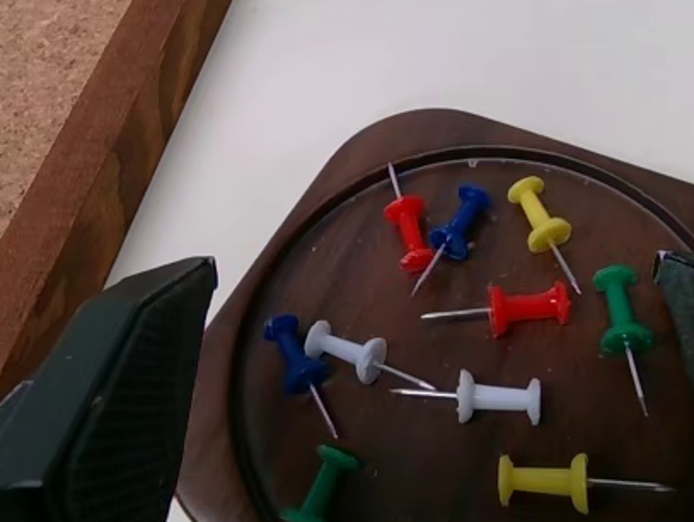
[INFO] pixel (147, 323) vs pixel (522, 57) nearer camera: Pixel (147, 323)
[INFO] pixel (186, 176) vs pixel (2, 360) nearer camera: Pixel (2, 360)
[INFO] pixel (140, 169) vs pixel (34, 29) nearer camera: Pixel (140, 169)
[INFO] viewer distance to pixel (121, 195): 16 centimetres
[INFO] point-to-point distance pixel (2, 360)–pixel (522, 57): 13 centimetres
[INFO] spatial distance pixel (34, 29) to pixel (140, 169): 7 centimetres
